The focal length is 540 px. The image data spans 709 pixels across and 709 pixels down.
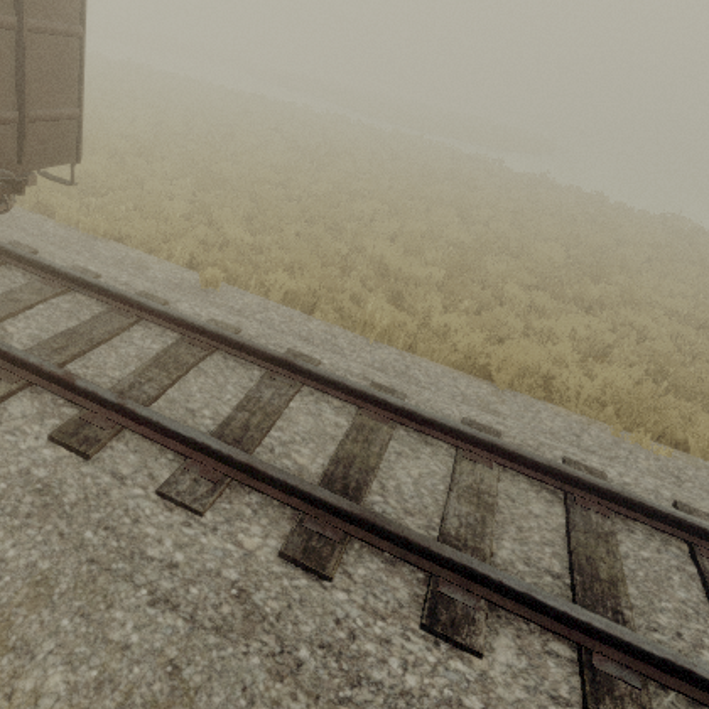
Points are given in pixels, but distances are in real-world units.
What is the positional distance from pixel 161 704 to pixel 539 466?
11.8 feet

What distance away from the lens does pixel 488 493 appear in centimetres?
486

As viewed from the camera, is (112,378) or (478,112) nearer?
(112,378)

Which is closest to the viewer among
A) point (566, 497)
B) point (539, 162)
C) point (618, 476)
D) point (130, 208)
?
point (566, 497)

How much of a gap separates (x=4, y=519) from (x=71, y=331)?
2.16 m

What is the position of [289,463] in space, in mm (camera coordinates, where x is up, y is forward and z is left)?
(-885, 4565, 562)

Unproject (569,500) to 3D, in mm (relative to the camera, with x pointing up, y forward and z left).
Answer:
(-1235, 5087, -1832)

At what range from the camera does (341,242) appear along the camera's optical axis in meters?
11.3

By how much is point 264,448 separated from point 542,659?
2.39 meters

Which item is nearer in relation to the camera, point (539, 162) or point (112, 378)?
point (112, 378)

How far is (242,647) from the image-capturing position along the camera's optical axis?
3352mm

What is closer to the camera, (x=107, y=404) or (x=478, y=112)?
(x=107, y=404)

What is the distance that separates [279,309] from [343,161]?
37.7 ft

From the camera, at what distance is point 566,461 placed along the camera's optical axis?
5.58m

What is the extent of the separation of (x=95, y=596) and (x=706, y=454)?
697 cm

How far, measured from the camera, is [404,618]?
3682 millimetres

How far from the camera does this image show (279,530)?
396cm

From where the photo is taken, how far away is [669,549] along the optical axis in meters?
4.99

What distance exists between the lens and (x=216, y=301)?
22.8 ft

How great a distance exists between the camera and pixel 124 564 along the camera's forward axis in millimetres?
3515

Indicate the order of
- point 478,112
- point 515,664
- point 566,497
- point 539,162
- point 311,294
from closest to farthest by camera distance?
point 515,664, point 566,497, point 311,294, point 539,162, point 478,112

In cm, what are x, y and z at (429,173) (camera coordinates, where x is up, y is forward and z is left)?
(666, 1951, -266)
